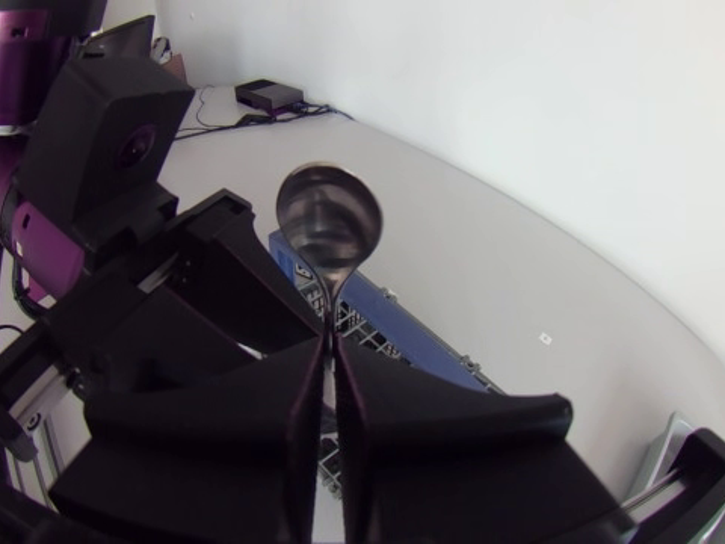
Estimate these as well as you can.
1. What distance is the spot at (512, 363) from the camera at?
From the lens, the spot at (512, 363) is about 40.7 centimetres away.
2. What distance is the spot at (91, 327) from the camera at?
From the lens, the spot at (91, 327) is about 7.3 centimetres away.
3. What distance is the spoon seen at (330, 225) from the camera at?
From the lens, the spoon seen at (330, 225) is about 10.8 centimetres away.
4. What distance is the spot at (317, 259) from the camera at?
From the lens, the spot at (317, 259) is about 11.1 centimetres away.
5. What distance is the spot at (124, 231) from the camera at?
From the lens, the spot at (124, 231) is about 9.1 centimetres away.
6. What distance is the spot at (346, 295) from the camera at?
From the lens, the spot at (346, 295) is about 19.6 centimetres away.
